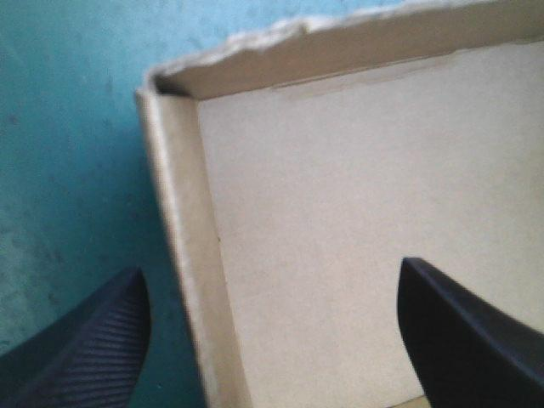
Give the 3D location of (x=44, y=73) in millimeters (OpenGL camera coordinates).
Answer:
(-91, 44, -172)

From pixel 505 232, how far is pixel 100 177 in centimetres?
21.1

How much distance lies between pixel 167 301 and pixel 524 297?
197 mm

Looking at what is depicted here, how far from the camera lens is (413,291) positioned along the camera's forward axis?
0.108 meters

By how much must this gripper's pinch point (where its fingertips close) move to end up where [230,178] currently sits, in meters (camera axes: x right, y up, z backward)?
(-0.019, 0.034, -0.075)

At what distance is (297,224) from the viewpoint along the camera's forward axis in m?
0.205

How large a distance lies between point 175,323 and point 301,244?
2.76 inches

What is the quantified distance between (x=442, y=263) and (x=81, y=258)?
0.590 feet

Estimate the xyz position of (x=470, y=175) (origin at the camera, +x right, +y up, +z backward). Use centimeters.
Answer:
(10.6, 0.4, -22.3)

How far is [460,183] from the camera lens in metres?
0.223

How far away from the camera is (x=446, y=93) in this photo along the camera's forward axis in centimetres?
21.4

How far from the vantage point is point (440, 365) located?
0.095 metres

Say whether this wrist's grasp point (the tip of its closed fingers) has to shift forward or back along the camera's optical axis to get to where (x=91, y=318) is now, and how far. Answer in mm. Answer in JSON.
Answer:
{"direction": "back", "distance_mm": 32}

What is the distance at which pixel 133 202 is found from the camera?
0.187 m

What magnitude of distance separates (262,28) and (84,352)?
0.152m

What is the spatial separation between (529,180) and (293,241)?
0.448ft

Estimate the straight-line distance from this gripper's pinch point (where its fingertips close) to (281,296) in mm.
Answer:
92

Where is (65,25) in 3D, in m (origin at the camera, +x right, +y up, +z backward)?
(-0.082, 0.063, -0.171)

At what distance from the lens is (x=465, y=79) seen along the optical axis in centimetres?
21.5

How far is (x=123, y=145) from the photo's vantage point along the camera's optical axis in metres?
0.182

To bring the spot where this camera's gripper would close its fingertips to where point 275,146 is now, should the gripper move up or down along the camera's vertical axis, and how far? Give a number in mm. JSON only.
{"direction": "up", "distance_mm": 49}

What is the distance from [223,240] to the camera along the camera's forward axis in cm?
19.7
